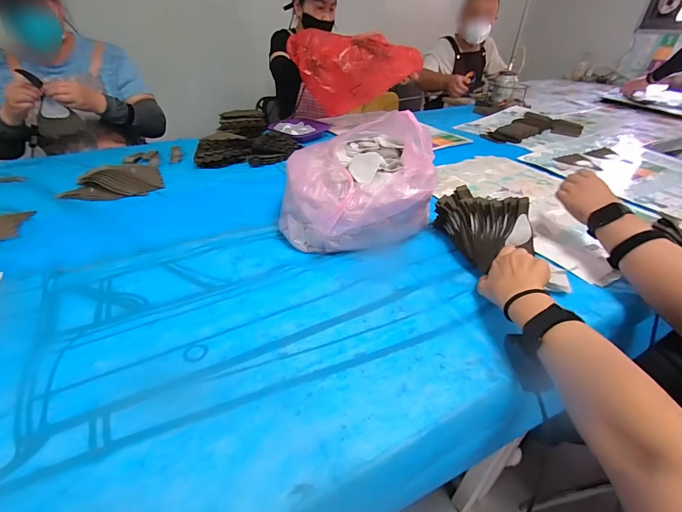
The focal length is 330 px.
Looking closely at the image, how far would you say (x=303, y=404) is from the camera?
0.384 metres

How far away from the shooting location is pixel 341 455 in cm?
33.8

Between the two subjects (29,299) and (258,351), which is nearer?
(258,351)

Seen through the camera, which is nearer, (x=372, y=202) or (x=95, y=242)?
(x=372, y=202)

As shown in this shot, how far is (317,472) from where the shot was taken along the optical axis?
327mm

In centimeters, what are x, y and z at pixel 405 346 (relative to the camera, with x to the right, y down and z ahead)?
(8.8, 12.4, 45.4)

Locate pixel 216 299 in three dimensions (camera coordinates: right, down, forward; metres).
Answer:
(-0.197, 0.069, 0.530)

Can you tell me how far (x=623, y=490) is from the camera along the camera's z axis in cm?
26.3

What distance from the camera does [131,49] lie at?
126.7cm

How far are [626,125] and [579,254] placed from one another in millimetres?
1178

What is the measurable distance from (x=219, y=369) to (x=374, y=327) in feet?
0.705

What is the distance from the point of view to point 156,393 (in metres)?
0.397

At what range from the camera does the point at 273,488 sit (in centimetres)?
31.6

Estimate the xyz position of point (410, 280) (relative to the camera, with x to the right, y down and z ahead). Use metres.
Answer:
(0.116, 0.041, 0.556)

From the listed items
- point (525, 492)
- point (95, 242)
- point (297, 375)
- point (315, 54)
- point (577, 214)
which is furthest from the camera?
point (315, 54)

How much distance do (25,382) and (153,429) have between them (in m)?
0.191

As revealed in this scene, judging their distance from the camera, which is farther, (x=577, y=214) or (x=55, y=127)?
(x=55, y=127)

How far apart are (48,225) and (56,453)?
603 mm

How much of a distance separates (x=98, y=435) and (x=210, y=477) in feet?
0.456

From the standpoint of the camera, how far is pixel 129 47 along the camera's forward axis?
126.4 centimetres

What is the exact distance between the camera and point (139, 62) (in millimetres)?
1299

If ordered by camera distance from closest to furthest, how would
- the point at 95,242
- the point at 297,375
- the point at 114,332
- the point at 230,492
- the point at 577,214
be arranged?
the point at 230,492 → the point at 297,375 → the point at 114,332 → the point at 577,214 → the point at 95,242

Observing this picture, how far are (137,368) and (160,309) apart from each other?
104 millimetres
